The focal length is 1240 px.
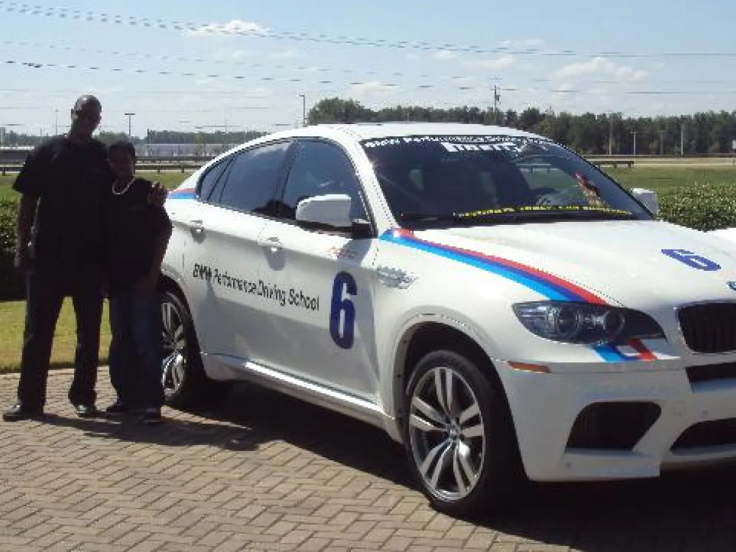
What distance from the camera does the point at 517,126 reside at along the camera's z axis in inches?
301

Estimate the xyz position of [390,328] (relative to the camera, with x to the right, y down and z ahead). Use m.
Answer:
(0.10, 0.24, 5.72)

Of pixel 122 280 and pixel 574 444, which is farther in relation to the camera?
pixel 122 280

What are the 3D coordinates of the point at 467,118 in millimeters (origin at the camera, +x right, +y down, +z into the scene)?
(689, -1090, 8504)

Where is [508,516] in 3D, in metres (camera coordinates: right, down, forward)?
(0.62, 1.05, 5.40)

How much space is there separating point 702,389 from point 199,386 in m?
3.72

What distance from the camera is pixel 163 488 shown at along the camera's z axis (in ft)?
20.1

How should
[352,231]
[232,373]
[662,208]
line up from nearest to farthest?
[352,231] < [232,373] < [662,208]

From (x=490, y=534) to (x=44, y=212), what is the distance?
3742mm

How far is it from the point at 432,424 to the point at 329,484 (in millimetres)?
875

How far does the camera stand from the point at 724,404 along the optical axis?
4.95m

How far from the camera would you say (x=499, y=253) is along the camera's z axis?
5422 millimetres

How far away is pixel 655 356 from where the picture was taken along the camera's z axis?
16.0 feet

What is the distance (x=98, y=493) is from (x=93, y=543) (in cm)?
82

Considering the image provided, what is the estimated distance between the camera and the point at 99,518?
5.63 metres

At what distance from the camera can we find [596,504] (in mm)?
5666

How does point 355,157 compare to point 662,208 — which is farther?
point 662,208

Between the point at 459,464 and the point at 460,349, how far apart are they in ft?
1.65

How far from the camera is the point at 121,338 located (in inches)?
306

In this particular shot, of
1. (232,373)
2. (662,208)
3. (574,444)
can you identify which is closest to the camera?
(574,444)

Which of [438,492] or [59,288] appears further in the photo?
[59,288]

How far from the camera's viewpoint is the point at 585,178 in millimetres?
6706

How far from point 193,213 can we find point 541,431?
3424mm
